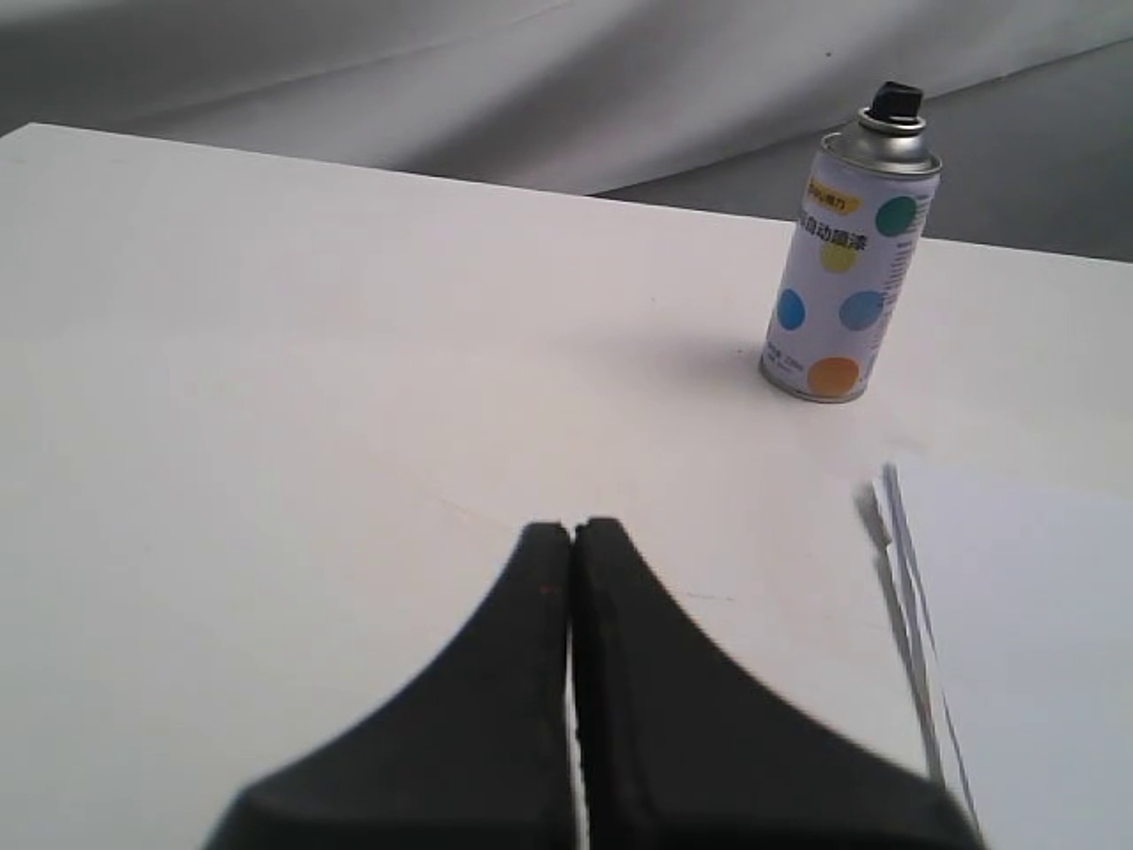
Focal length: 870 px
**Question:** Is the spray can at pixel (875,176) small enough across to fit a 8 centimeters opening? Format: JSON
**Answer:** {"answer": true}

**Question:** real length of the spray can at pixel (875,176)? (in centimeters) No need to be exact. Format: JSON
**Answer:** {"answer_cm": 16}

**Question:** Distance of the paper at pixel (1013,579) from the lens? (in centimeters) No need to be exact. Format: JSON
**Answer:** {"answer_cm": 37}

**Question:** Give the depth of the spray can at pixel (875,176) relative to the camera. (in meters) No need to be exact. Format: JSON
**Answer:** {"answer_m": 0.41}

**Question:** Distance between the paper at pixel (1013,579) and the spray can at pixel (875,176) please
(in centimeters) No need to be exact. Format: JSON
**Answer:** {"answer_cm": 19}

